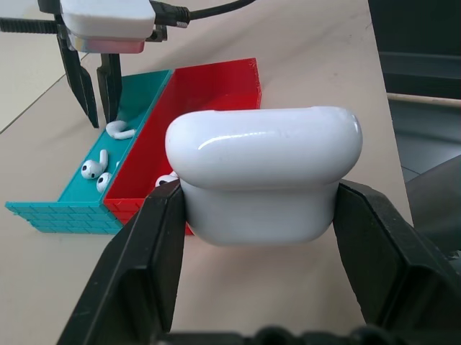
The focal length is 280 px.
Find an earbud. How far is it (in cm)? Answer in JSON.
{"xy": [91, 169], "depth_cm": 20.4}
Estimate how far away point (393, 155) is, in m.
0.168
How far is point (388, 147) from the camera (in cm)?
17.3
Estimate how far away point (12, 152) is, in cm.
26.3
